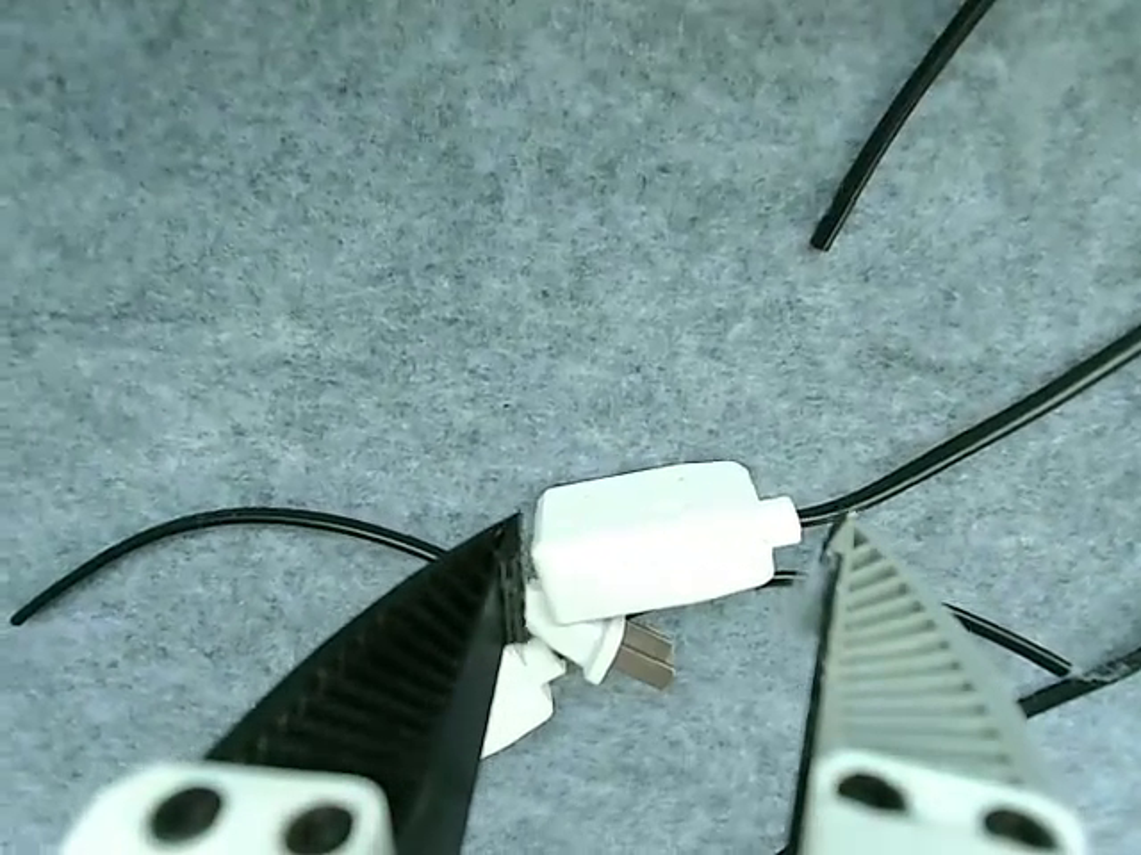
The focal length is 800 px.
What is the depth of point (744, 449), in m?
0.184
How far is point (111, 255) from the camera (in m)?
0.165
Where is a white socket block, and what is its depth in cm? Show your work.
Location: (671, 535)
Edge pixels: (652, 469), (677, 604)
Span in the image = √((677 - 652)² + (604 - 469)²) = 137 px
True span ≈ 3.0 cm
Depth = focal length × true span / span in the image = 800 × 3.0 / 137 = 17.5 cm
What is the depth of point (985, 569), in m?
0.198
